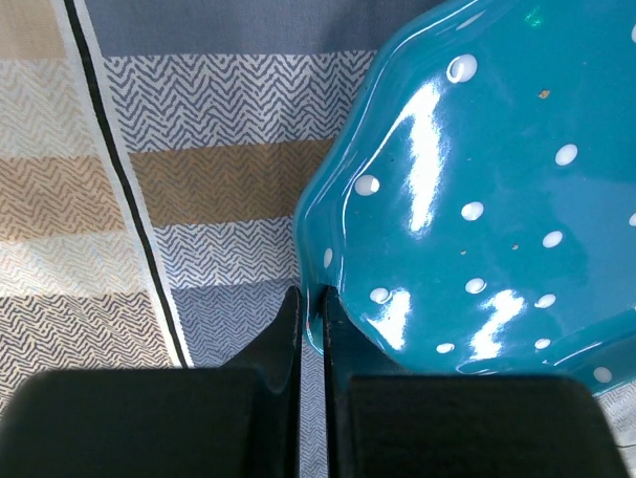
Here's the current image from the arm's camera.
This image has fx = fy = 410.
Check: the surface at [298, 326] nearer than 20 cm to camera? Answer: Yes.
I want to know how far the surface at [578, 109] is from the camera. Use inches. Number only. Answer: 4.9
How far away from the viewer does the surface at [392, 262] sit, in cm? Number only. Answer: 15.0
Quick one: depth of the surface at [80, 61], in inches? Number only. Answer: 4.1
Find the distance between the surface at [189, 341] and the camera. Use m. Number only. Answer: 0.166
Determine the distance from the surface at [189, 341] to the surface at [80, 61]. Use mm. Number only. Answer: 107
